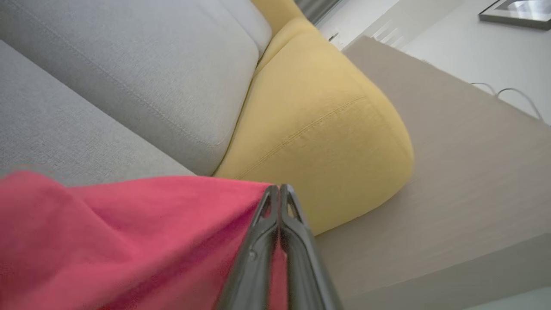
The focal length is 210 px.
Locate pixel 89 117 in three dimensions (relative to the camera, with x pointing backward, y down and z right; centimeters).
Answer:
(-27.5, -7.4, -24.8)

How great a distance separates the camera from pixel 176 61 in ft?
1.616

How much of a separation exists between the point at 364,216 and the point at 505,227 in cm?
27.5

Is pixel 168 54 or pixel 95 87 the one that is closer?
pixel 95 87

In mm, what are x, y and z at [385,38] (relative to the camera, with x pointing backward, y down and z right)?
(-1392, -893, 734)

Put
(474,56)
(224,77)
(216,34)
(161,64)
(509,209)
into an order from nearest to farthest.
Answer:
(509,209)
(161,64)
(224,77)
(216,34)
(474,56)

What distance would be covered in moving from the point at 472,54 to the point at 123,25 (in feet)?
4.787

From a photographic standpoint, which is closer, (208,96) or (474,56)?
(208,96)

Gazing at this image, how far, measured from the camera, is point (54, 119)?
0.235 meters

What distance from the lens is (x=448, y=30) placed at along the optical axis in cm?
128.7

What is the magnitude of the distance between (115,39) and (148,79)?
9.8 cm

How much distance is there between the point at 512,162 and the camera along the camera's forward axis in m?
0.384

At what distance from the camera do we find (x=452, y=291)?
37.1cm

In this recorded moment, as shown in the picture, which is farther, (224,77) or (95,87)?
(224,77)

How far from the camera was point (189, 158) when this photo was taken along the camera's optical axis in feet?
1.508

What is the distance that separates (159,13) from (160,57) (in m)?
0.212

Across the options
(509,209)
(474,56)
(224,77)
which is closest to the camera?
(509,209)

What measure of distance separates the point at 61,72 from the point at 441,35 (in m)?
1.865

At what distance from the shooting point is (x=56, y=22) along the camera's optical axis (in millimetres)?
339

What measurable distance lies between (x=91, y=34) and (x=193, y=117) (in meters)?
0.227

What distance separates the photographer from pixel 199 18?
746 millimetres

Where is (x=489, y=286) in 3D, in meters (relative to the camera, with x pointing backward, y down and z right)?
(-0.354, 0.202, 0.377)

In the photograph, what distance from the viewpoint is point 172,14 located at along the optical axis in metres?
0.614
